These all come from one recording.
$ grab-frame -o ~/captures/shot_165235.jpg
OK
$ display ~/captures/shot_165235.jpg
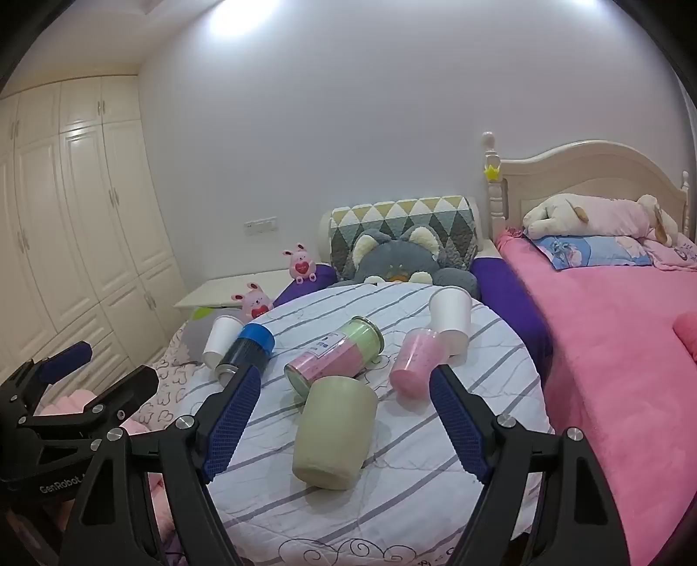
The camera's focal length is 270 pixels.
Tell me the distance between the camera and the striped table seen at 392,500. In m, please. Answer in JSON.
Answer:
{"result_m": 0.20}
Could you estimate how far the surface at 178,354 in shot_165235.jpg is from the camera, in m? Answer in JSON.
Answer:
{"result_m": 1.25}
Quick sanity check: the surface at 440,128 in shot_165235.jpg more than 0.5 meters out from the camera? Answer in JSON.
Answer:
{"result": true}
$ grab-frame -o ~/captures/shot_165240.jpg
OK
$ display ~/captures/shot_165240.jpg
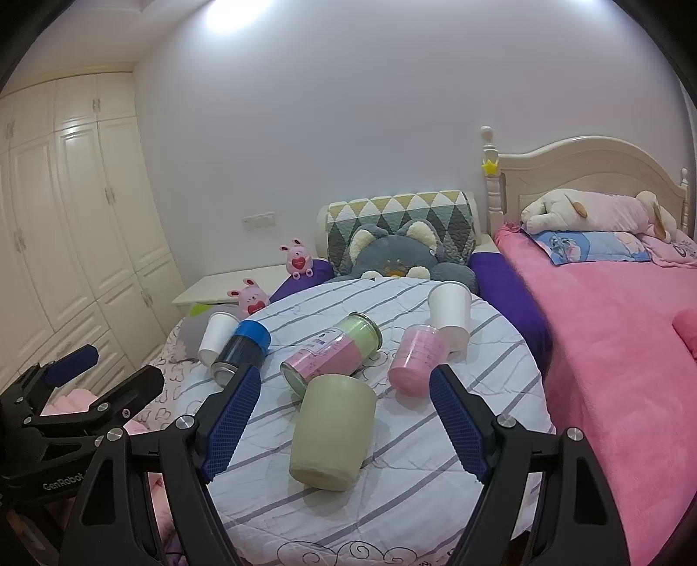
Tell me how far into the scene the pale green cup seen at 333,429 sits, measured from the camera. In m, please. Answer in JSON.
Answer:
{"result_m": 0.22}
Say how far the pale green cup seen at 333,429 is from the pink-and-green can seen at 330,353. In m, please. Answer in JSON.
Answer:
{"result_m": 0.12}
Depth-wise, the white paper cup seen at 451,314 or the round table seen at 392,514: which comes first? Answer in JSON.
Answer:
{"result": "round table"}
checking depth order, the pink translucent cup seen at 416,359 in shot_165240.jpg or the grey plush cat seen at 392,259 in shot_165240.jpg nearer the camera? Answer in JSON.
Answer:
{"result": "pink translucent cup"}
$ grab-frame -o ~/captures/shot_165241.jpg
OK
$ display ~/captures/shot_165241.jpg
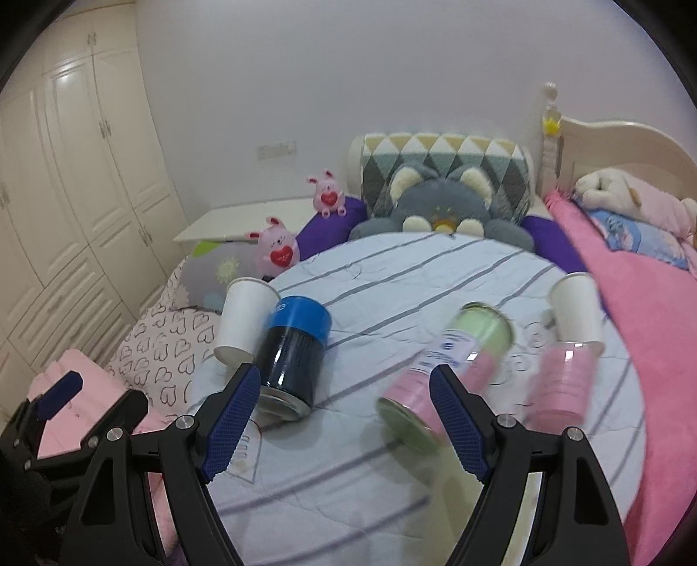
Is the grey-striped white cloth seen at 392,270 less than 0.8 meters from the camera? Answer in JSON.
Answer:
{"result": true}
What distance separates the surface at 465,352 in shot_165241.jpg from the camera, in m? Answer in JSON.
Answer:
{"result_m": 0.19}
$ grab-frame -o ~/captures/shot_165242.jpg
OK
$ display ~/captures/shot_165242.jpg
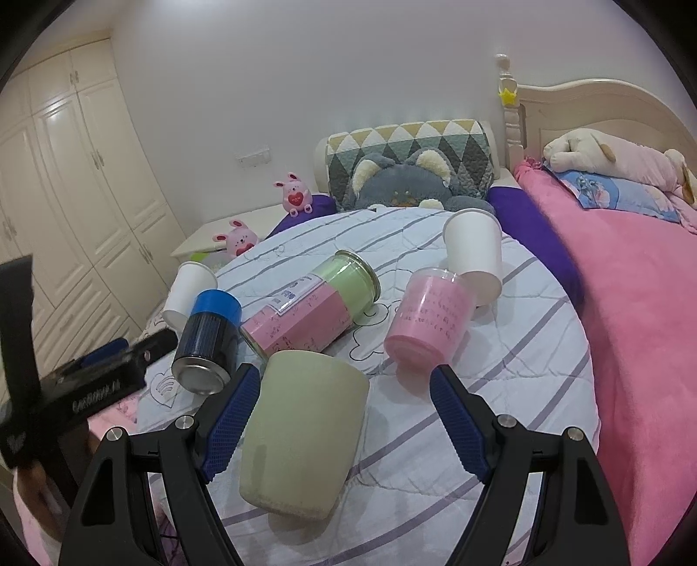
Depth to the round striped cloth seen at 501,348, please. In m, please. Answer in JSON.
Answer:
{"result_m": 0.21}
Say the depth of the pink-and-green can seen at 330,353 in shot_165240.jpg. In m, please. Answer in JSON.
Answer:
{"result_m": 0.33}
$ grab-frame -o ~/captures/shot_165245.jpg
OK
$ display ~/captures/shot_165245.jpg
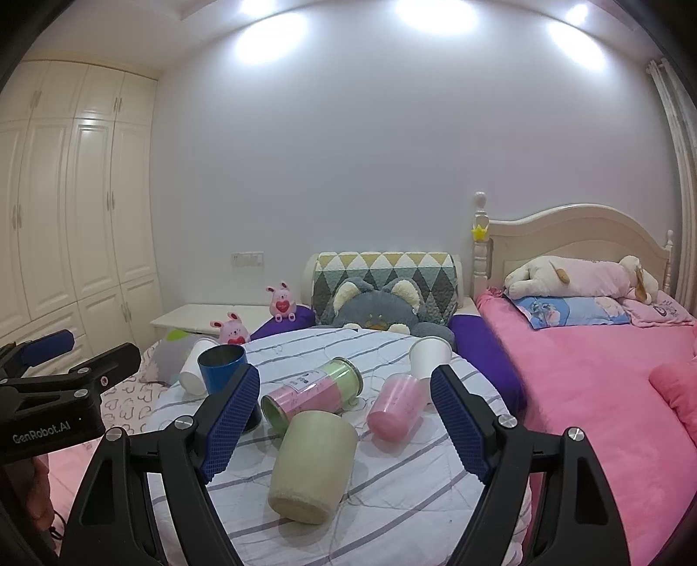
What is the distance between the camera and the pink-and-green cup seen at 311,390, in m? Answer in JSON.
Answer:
{"result_m": 0.32}
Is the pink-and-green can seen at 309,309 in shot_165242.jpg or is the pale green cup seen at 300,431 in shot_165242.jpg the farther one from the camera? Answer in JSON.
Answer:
{"result": "pink-and-green can"}
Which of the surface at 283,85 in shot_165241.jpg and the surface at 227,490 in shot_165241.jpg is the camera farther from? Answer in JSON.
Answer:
{"result": "surface at 283,85 in shot_165241.jpg"}
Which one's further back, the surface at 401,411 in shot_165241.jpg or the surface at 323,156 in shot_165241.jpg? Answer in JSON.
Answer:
{"result": "surface at 323,156 in shot_165241.jpg"}
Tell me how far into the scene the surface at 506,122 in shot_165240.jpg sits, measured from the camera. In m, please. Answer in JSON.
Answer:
{"result_m": 0.88}
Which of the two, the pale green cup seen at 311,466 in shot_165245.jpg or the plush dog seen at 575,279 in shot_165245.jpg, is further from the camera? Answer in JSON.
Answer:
{"result": "plush dog"}
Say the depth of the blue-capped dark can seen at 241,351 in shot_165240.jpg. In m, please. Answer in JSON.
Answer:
{"result_m": 0.37}
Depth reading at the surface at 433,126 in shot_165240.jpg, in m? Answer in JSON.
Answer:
{"result_m": 1.01}
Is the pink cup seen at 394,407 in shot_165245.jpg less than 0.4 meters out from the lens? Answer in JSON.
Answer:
{"result": true}
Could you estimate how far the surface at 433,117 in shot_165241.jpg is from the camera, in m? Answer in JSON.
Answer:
{"result_m": 0.89}
